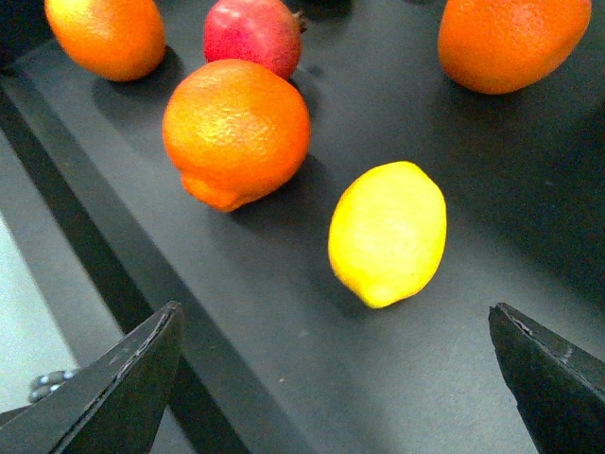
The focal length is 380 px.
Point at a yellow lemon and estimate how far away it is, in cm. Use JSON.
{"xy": [388, 235], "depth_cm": 19.3}
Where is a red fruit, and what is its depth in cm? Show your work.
Position in the image: (252, 33)
Endpoints: (205, 22), (300, 43)
Size in pixels = sqrt((300 - 205)**2 + (43 - 22)**2) = 97 px
Real size ~ 7.8 cm
Distance = focal length * real size / size in pixels = 380 * 7.8 / 97 = 30.6 cm
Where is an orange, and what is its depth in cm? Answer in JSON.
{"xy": [237, 132], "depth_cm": 21.6}
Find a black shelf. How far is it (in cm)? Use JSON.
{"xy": [284, 379], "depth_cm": 22.3}
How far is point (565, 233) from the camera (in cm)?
24.4
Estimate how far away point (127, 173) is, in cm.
31.4
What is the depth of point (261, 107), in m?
0.221
